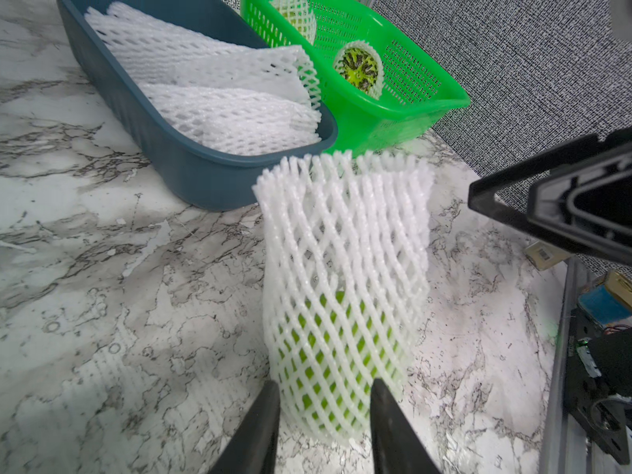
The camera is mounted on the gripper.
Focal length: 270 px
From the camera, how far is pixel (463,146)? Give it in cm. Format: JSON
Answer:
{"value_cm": 62.8}
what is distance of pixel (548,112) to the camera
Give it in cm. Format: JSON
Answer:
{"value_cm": 51.2}
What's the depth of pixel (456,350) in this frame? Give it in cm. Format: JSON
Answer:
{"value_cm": 24.7}
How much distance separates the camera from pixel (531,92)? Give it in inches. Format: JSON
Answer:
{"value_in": 20.5}
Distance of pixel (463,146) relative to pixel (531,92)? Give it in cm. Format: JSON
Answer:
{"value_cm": 14.7}
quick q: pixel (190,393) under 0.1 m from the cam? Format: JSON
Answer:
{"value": false}
